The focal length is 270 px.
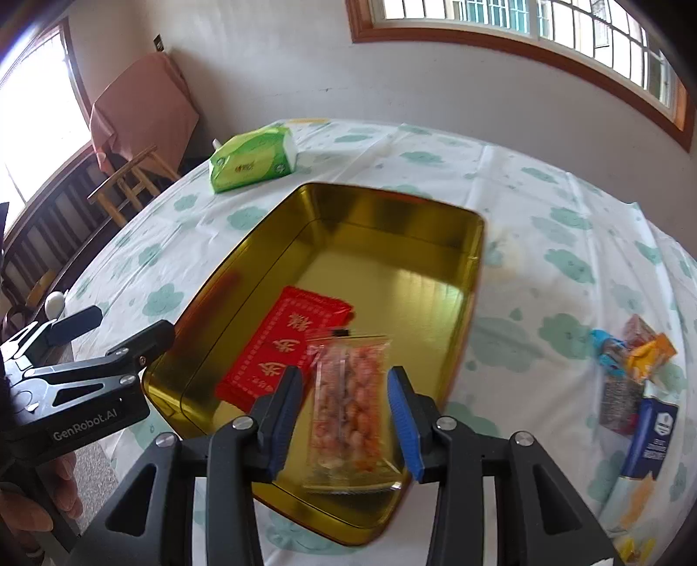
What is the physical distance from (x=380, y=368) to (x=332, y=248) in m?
0.139

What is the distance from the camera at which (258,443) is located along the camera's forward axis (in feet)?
0.232

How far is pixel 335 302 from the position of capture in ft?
0.677

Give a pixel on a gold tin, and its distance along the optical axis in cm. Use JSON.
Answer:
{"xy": [244, 257], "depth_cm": 21.0}

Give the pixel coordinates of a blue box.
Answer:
[651, 435]

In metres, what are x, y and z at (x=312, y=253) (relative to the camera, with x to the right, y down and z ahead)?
(-0.029, -0.046, 0.255)

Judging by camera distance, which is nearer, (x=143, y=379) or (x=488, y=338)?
(x=143, y=379)

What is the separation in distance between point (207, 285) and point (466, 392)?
0.657 feet

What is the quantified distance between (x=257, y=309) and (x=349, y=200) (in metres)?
0.132

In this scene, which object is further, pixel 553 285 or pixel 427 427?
pixel 553 285

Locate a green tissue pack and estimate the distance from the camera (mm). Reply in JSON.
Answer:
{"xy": [252, 158], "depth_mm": 340}

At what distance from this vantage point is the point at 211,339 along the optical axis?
0.660 ft

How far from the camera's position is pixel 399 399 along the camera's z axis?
9.5 centimetres

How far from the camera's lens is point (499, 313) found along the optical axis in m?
0.190

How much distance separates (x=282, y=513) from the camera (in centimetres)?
9.1

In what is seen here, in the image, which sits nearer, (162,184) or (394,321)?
(394,321)

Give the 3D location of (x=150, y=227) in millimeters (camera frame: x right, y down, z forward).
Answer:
(-337, -128, 370)

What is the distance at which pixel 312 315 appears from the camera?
197mm

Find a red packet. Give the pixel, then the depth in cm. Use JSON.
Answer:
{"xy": [287, 343], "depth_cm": 18.5}

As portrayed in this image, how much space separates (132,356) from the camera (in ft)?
0.328

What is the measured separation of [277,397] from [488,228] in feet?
0.863
